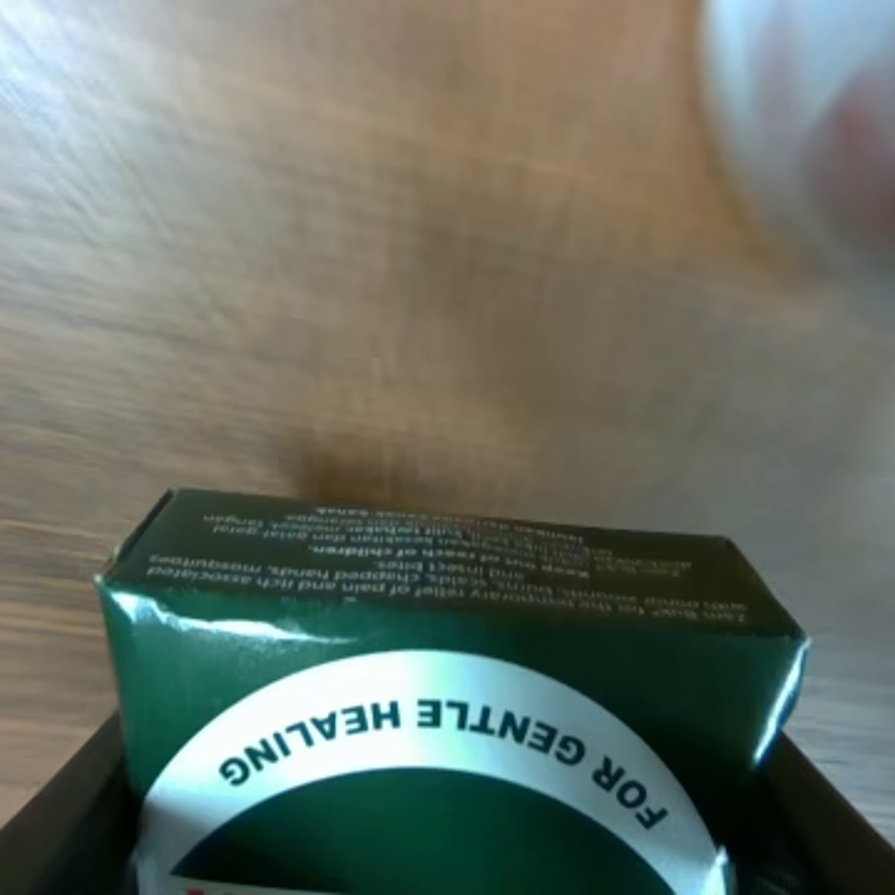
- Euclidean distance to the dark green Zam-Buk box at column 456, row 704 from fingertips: 0.031 m
